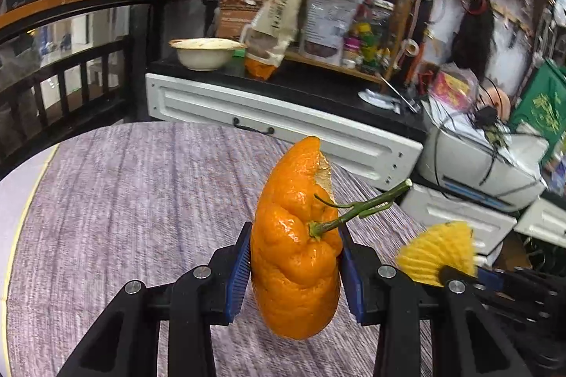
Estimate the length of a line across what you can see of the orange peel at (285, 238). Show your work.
Physical span ~ 3.9 cm
Edges: (250, 238), (340, 238)
Span in pixels = 340 - 250 = 90 px
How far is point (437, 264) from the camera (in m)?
0.171
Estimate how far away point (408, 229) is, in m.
0.286
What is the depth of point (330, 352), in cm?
15.5
